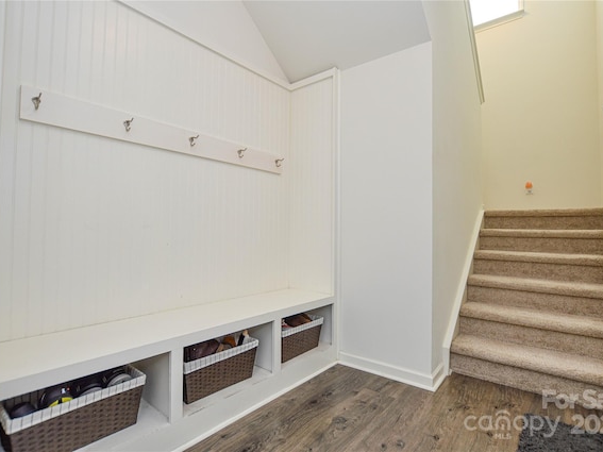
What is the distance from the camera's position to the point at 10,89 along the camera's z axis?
1384 mm

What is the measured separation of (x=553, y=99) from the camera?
3549mm

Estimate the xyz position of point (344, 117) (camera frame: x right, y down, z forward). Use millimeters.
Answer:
(307, -777, 2366)

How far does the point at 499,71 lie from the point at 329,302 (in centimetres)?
358

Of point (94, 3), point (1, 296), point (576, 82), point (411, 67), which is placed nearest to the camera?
point (1, 296)

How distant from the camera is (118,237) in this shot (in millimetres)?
1678

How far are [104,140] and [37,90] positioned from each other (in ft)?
0.99

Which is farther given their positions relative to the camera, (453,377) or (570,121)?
(570,121)

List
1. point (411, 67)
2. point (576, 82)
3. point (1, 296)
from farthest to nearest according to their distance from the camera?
point (576, 82)
point (411, 67)
point (1, 296)

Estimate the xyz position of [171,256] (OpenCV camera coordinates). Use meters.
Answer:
(-0.72, 0.17, 1.88)

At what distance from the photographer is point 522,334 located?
2.09m

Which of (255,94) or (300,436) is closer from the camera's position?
(300,436)

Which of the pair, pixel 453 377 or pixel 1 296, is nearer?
pixel 1 296

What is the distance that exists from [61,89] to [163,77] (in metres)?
0.51

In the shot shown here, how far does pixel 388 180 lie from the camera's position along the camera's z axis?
2.14 meters

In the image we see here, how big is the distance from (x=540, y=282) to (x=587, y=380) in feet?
2.49

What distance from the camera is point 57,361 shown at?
1158 mm

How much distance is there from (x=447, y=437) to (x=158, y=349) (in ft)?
4.32

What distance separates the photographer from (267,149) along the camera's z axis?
2.44 metres

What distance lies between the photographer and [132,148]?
174cm

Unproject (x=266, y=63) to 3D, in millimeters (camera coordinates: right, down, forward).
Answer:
(-258, -1210, 2474)

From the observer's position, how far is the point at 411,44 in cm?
204

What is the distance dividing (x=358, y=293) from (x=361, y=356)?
0.43 meters
